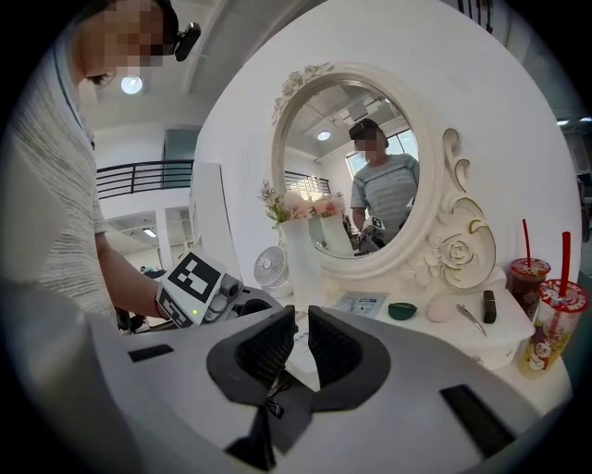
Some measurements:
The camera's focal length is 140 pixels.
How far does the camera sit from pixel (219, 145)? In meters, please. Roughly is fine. Roughly 1.17 meters.
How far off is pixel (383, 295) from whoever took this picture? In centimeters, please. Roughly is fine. Roughly 30 centimeters.
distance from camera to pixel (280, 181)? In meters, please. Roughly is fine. Roughly 0.54 meters.
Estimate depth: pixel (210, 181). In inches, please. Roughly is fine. Roughly 43 inches.
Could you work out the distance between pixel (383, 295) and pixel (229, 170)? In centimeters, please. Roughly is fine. Roughly 128 centimeters.
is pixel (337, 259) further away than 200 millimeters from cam Yes.
